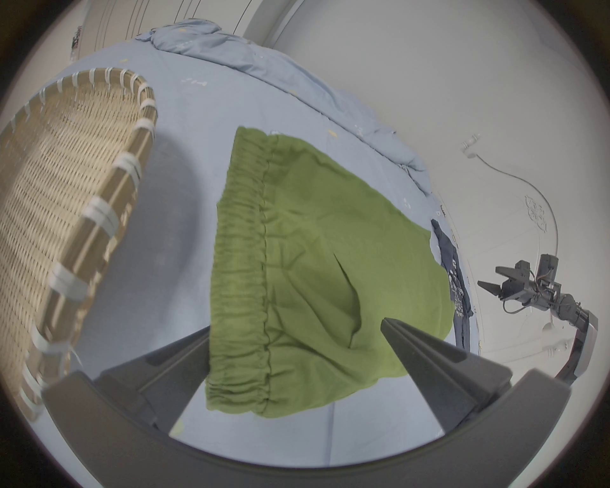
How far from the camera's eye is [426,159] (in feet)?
3.547

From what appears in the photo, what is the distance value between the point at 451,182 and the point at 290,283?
1.382 metres

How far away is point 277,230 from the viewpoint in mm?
113

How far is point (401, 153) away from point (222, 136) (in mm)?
721

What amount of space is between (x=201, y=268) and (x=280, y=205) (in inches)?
3.06

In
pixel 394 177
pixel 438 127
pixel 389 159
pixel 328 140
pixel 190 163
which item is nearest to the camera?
pixel 190 163

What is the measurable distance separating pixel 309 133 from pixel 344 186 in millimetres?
201

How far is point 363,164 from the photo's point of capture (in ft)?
1.240

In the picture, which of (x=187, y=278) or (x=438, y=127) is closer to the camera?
(x=187, y=278)

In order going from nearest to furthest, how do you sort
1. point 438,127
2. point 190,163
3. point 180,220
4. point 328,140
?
point 180,220 < point 190,163 < point 328,140 < point 438,127

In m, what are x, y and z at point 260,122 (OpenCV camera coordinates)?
(-0.072, -0.198, 0.226)

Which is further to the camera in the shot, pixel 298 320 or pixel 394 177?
pixel 394 177

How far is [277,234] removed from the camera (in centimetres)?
11.2

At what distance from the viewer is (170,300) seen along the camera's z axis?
9.0 centimetres

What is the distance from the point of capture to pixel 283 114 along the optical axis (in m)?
0.279

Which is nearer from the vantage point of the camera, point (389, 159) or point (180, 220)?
point (180, 220)

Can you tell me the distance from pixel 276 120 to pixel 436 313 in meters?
0.431

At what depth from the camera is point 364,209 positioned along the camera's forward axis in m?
0.194

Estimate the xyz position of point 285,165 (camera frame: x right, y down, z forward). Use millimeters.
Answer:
(-17, -66, 129)

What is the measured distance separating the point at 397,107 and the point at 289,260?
5.577 ft

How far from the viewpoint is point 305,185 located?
0.479ft

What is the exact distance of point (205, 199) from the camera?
5.22 inches

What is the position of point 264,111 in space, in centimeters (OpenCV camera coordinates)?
(-7.5, -24.6, 24.9)
